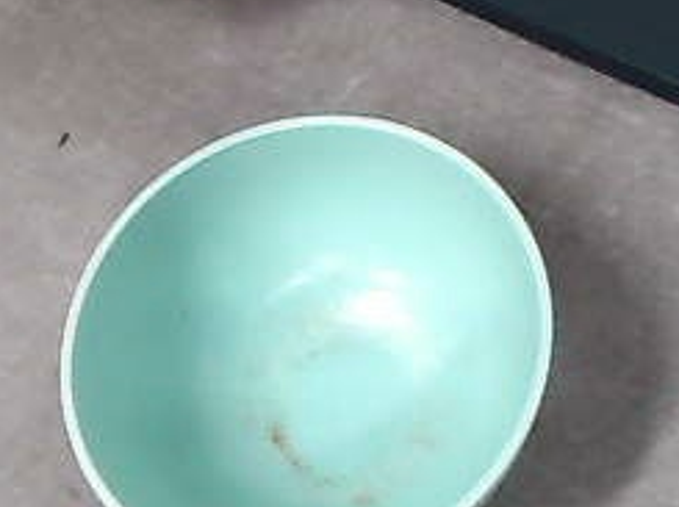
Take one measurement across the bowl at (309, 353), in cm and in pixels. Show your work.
Real span ~ 12.0 cm
Edge pixels: (62, 353), (552, 353)
Span in pixels = 552 - 62 = 490 px
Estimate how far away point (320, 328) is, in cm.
35.3
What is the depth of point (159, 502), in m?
0.31
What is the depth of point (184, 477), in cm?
33.2
